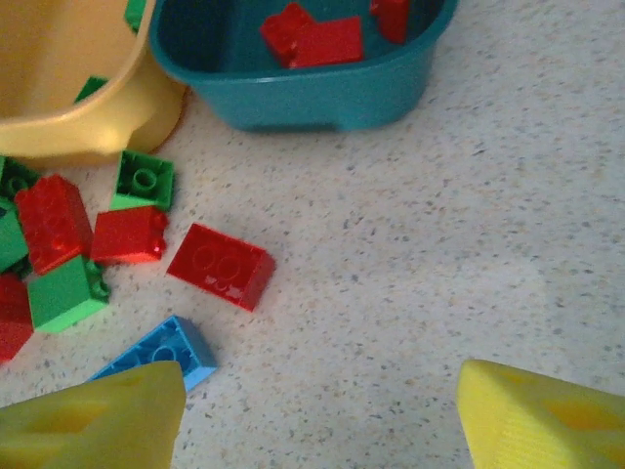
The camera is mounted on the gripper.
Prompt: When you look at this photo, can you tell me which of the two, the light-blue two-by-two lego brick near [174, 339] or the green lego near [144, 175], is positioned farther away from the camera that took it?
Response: Comparing the light-blue two-by-two lego brick near [174, 339] with the green lego near [144, 175], the object at greater depth is the green lego.

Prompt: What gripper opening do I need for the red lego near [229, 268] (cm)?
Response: In reality, the red lego near [229, 268] is 3 cm wide.

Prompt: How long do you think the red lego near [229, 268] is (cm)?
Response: The estimated length of the red lego near [229, 268] is 5 cm.

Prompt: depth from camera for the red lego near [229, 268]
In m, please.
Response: Along the camera's viewing axis, the red lego near [229, 268] is 0.20 m out.

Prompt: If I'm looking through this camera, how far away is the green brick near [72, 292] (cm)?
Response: The distance from the camera to the green brick near [72, 292] is 22 cm.

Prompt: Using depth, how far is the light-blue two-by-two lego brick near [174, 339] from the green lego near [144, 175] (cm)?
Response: The distance from the light-blue two-by-two lego brick near [174, 339] to the green lego near [144, 175] is 10 cm.

